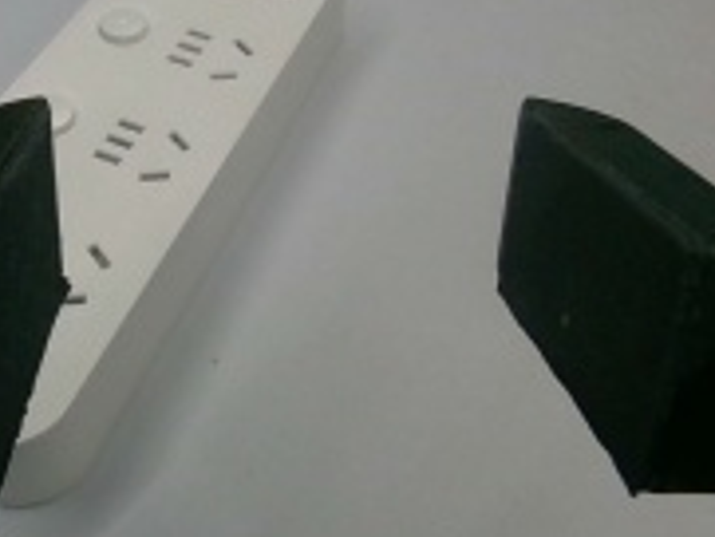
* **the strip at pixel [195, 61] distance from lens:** 24 cm
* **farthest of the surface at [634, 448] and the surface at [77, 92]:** the surface at [77, 92]
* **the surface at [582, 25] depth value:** 32 cm
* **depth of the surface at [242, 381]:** 22 cm
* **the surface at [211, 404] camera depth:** 22 cm
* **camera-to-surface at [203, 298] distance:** 23 cm
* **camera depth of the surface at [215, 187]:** 22 cm
